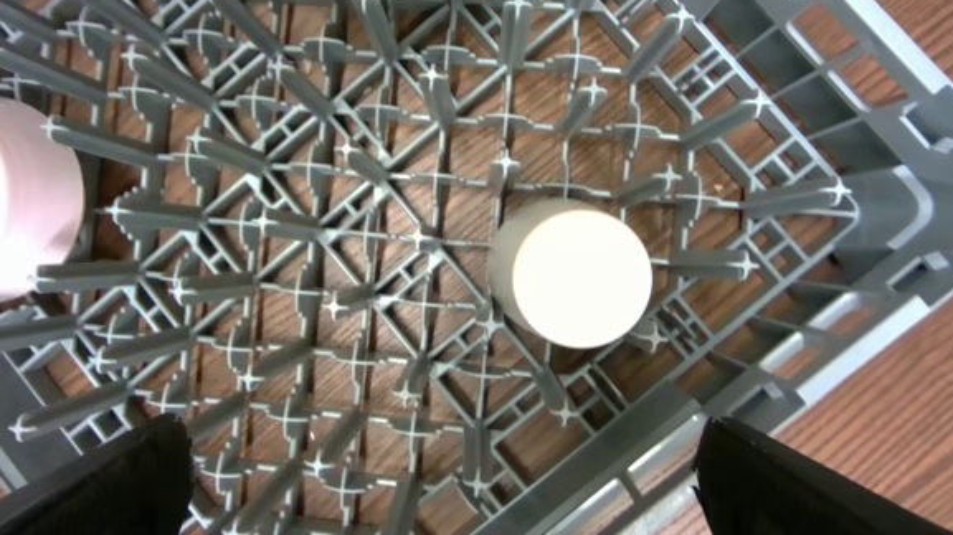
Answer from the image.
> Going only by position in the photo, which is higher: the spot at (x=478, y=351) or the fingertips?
The spot at (x=478, y=351)
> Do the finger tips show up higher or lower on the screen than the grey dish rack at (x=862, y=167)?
Lower
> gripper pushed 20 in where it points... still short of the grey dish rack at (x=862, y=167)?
No
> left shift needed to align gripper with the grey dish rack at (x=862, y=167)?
No
